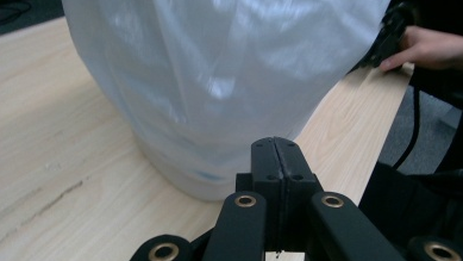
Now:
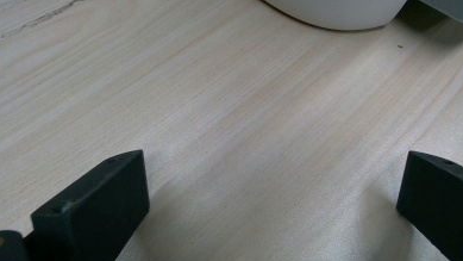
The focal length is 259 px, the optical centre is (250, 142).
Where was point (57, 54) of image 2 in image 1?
[57, 231]
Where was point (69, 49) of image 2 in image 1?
[64, 227]
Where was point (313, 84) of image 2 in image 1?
[196, 232]
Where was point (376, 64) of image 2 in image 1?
hidden
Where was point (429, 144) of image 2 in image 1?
hidden
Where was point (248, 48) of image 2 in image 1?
[164, 215]
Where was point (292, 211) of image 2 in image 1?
out of view
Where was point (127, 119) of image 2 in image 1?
out of view
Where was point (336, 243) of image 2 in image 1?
out of view
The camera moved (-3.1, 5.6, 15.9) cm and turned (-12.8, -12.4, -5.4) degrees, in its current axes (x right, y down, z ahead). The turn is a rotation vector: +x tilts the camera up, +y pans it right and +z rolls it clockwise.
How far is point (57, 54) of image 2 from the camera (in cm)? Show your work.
Same point in image 1: (57, 231)
Lens distortion: small
With the camera's turn undone = (57, 231) rotated by (12.8, 12.4, 5.4) degrees = (135, 150)
Parallax in y = 150 - 54 = 96 px
Pixels from centre = 150 - 142 = 8 px
Depth = (focal length · move down - pixels from centre · move ahead) / parallax = (259 · 5.6 - 8 · 15.9) / 96 = (1450.4 - 127.2) / 96 = 1323.2 / 96 = 13.8 cm
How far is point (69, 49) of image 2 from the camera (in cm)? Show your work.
Same point in image 1: (64, 227)
Lens distortion: small
With the camera's turn undone = (64, 227) rotated by (12.8, 12.4, 5.4) degrees = (140, 148)
Parallax in y = 148 - 49 = 99 px
Pixels from centre = 148 - 142 = 6 px
Depth = (focal length · move down - pixels from centre · move ahead) / parallax = (259 · 5.6 - 6 · 15.9) / 99 = (1450.4 - 95.4) / 99 = 1355 / 99 = 13.7 cm
